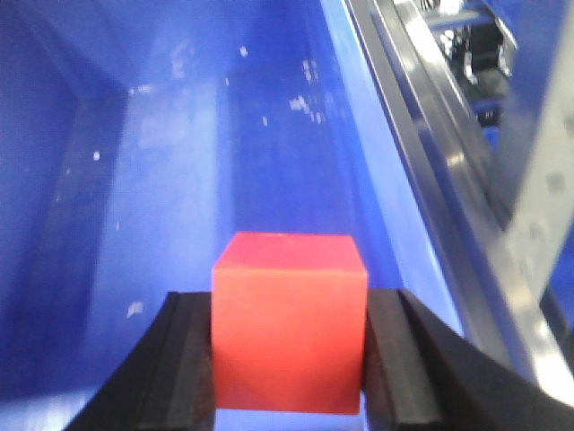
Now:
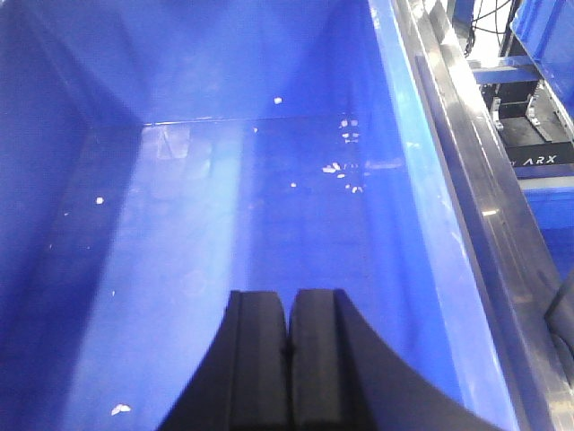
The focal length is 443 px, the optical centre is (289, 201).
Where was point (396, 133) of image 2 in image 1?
[327, 35]
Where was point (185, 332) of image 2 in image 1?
[183, 245]
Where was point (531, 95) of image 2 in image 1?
[500, 46]
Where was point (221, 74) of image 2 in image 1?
[189, 34]
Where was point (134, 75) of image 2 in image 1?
[112, 44]
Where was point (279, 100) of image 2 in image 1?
[244, 51]
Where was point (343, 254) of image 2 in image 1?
[312, 169]
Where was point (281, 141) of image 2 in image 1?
[251, 88]
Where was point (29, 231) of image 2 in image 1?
[39, 183]
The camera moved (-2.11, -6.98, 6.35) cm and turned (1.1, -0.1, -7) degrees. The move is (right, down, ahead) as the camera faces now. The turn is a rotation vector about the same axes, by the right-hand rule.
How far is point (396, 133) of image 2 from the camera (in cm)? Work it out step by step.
In image 1: (327, 35)
Lens distortion: small
Without the rotation = (327, 35) rotated by (-1.1, 0.1, 7) degrees = (347, 50)
Disparity in y = 50 − 133 = -83 px
Pixels from centre = 50 − 201 = -151 px
Depth = (focal length × move down − pixels from centre × move ahead) ÷ disparity = (443 × (-6.98) − (-151) × 6.35) ÷ (-83) = (-3092.14 − (-958.85)) ÷ (-83) = -2133.29 ÷ (-83) = 25.7 cm
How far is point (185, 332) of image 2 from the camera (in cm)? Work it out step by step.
In image 1: (183, 245)
Lens distortion: small
Without the rotation = (183, 245) rotated by (-1.1, 0.1, 7) degrees = (179, 240)
Disparity in y = 240 − 332 = -92 px
Pixels from centre = 240 − 201 = 39 px
Depth = (focal length × move down − pixels from centre × move ahead) ÷ disparity = (443 × (-6.98) − 39 × 6.35) ÷ (-92) = (-3092.14 − 247.65) ÷ (-92) = -3339.79 ÷ (-92) = 36.3 cm
